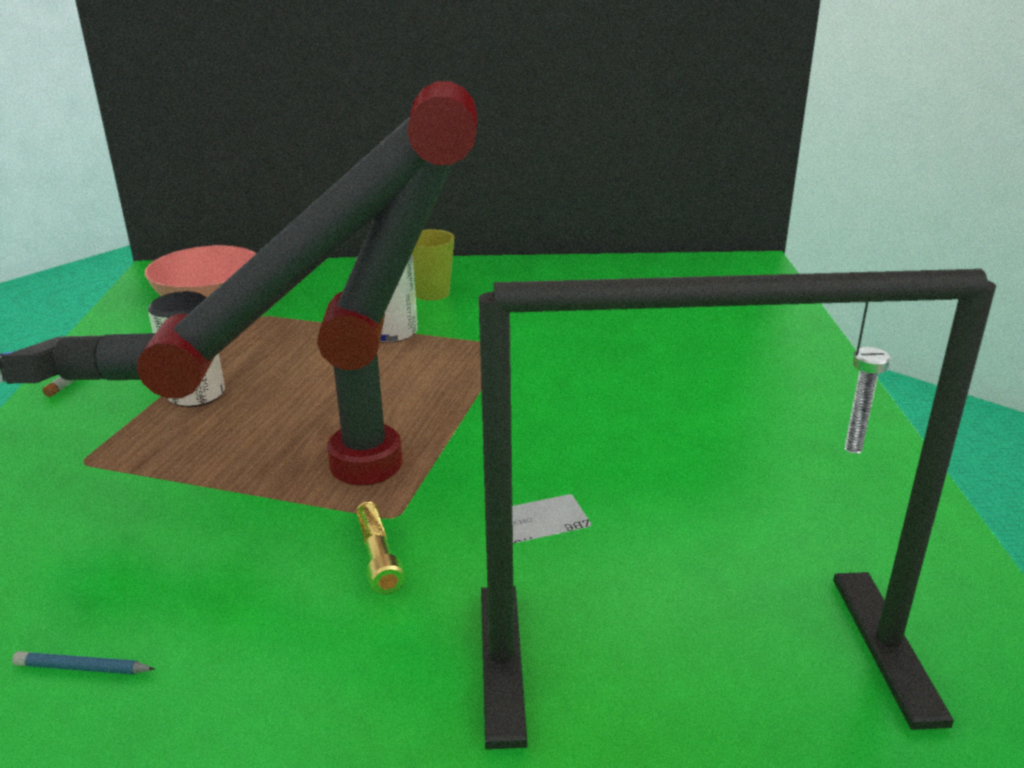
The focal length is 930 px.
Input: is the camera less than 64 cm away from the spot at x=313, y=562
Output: no
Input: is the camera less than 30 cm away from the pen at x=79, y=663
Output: no
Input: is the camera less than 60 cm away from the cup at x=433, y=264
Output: no
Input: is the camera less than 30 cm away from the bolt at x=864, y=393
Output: no
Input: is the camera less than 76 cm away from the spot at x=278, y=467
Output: no
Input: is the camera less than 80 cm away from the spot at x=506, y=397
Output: yes
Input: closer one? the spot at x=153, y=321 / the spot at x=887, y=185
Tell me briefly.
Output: The spot at x=153, y=321 is nearer.
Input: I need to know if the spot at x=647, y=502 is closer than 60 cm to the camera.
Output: no
